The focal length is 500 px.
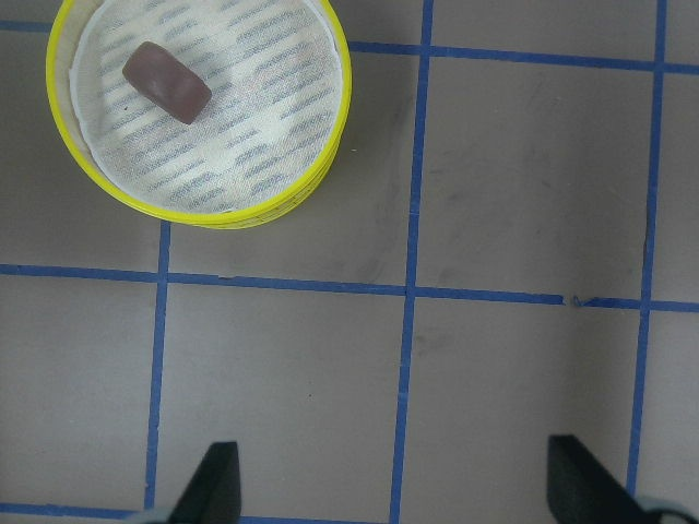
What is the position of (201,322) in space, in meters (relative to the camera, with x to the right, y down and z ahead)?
(-0.152, 0.063, 0.497)

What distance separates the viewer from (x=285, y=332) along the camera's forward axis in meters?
0.499

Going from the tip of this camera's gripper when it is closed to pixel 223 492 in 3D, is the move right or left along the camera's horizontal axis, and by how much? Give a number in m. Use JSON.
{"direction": "left", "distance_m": 0.044}

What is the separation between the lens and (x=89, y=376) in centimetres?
49.6

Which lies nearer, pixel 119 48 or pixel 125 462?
pixel 119 48

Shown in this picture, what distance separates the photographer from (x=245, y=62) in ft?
1.332

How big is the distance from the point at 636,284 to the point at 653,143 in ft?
0.468

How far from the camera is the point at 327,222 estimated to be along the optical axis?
1.635 feet

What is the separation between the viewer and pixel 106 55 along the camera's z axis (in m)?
0.397

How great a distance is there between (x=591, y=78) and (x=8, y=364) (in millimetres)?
643

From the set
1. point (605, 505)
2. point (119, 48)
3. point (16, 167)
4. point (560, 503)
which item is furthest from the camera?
point (16, 167)

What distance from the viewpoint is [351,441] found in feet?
1.651

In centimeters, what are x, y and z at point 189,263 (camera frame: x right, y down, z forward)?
(-16.4, 0.5, 49.6)

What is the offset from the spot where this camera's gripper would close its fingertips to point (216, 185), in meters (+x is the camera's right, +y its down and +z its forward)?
(-0.123, -0.120, 0.248)

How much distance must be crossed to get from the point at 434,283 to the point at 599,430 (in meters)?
0.225

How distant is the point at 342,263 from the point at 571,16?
0.335 m

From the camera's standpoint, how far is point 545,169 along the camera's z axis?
0.503 meters

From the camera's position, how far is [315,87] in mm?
408

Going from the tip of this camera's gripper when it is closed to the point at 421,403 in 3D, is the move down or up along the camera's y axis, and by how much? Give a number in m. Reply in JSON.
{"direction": "down", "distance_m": 0.085}

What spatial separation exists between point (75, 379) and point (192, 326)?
0.126 meters

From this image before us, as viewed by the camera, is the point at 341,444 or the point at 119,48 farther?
the point at 341,444

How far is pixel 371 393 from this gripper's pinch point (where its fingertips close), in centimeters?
35.1

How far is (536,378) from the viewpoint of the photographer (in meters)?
0.506

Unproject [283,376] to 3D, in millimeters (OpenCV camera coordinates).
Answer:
(-72, 116, 500)

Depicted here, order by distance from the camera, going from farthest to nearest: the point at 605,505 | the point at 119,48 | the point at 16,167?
the point at 16,167 → the point at 119,48 → the point at 605,505

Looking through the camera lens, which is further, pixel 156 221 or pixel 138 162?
pixel 156 221

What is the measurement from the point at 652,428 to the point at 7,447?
0.647 metres
